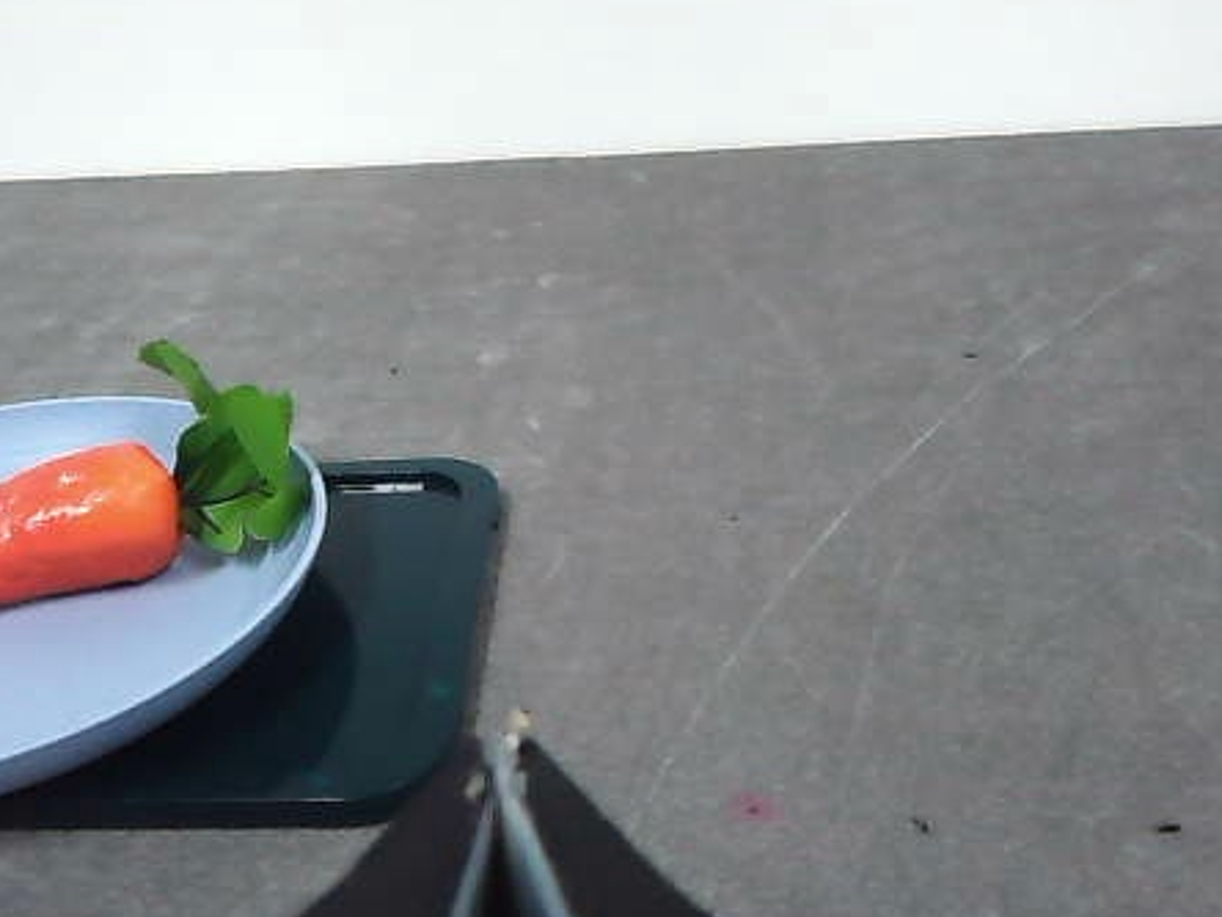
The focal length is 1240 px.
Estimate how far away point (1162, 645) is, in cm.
32.9
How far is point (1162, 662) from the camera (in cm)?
32.4
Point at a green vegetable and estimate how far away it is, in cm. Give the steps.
Pixel: (246, 494)
Edge pixels: (178, 450), (290, 421)
Span in pixels = √((290 − 178)² + (450 − 421)²) = 116 px
Real span ≈ 3.4 cm
Distance from the camera = focal length × real span ÷ span in pixels = 1240 × 3.4 ÷ 116 = 36.3 cm
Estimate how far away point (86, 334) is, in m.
0.561
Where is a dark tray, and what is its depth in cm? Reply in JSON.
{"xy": [345, 711], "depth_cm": 32.4}
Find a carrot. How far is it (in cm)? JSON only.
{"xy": [86, 519], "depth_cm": 34.9}
